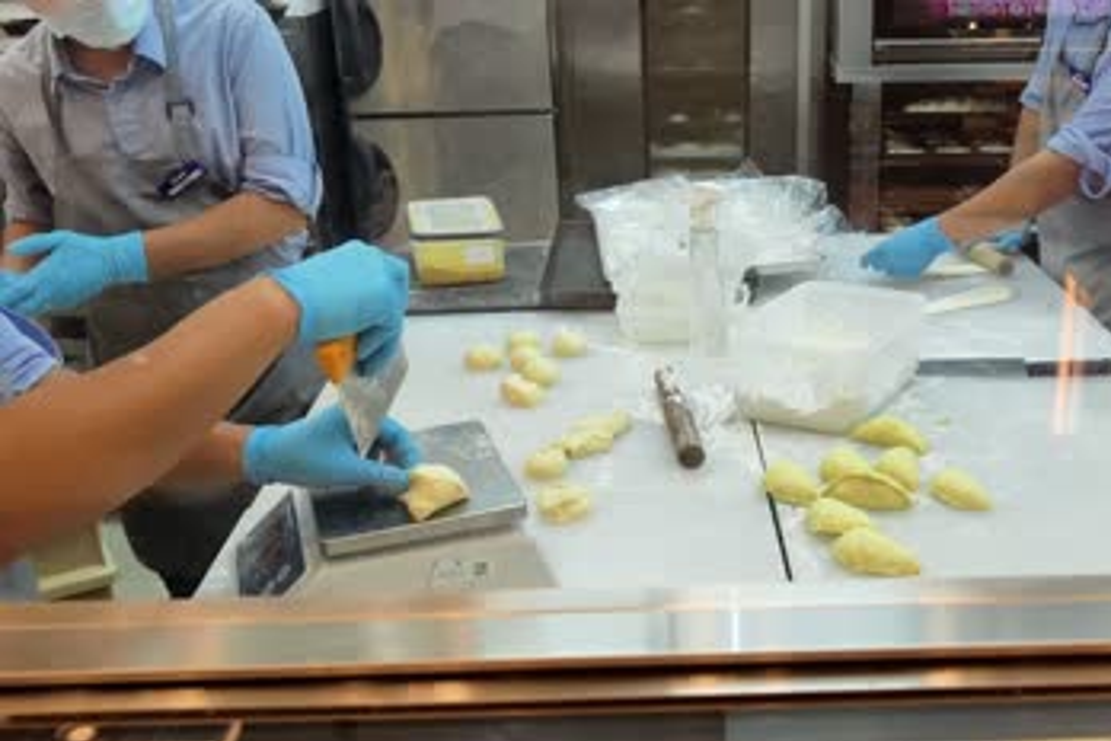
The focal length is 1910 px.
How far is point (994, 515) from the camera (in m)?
2.323
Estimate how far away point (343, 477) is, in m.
2.144
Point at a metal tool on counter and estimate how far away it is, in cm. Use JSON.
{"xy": [1016, 368], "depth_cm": 270.0}
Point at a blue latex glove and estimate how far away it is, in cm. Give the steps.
Pixel: (330, 455)
Endpoints: (244, 451), (419, 458)
Size in the image = sqrt((419 - 244)^2 + (458 - 451)^2) = 175 px
True size: about 20.0 cm
Depth = focal length * true size / size in the image = 1910 * 20.0 / 175 = 218.3 cm
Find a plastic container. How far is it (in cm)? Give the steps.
Pixel: (825, 356)
Endpoints: (735, 384), (921, 324)
Size in the image = sqrt((921 - 735)^2 + (384 - 324)^2) = 195 px
True size: about 26.6 cm
Depth = focal length * true size / size in the image = 1910 * 26.6 / 195 = 260.5 cm
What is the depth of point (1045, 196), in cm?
304.7
